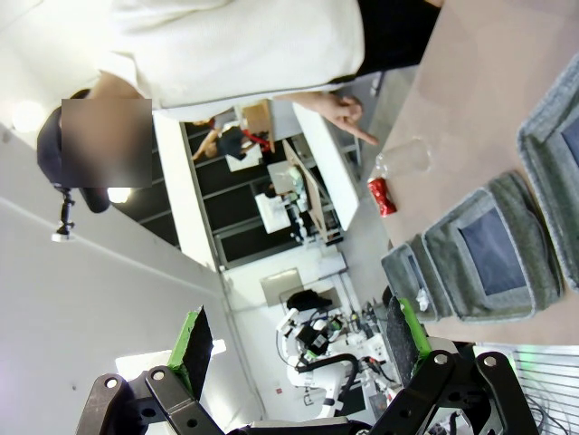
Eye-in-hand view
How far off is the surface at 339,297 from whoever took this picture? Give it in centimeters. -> about 555.2 centimeters
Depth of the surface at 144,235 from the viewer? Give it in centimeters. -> about 332.3 centimeters
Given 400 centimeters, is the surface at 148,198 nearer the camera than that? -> no
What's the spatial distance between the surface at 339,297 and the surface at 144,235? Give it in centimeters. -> about 348.6 centimeters
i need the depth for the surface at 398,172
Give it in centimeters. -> about 72.4 centimeters
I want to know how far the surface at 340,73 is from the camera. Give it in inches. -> about 26.2 inches
